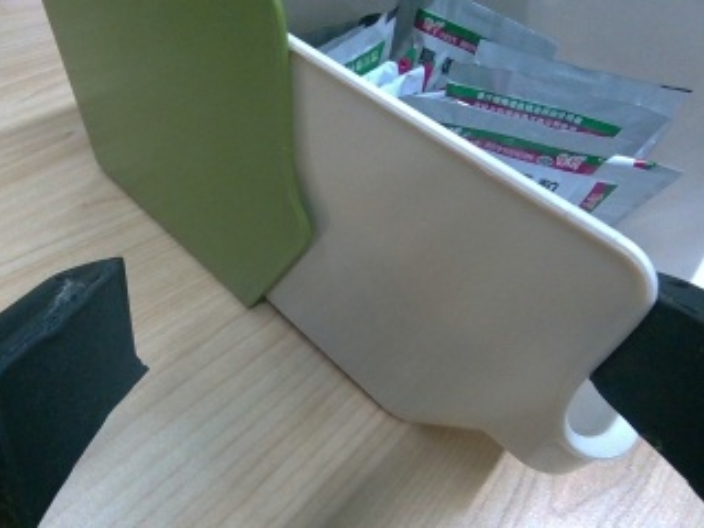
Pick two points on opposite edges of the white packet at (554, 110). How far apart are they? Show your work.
Actual size ≈ 1.3 cm
Edges: (550, 126), (561, 88)
Apparent size = √((561 − 550)² + (126 − 88)²) = 40 px
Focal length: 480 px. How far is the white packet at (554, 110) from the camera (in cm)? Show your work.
Depth = focal length × actual size ÷ apparent size = 480 × 1.3 ÷ 40 = 15.6 cm
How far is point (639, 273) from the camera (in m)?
0.067
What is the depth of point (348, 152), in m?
0.097
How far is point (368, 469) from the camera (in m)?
0.159
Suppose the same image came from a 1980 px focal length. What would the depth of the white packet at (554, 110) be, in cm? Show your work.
Depth = focal length × actual size ÷ apparent size = 1980 × 1.3 ÷ 40 = 64.3 cm
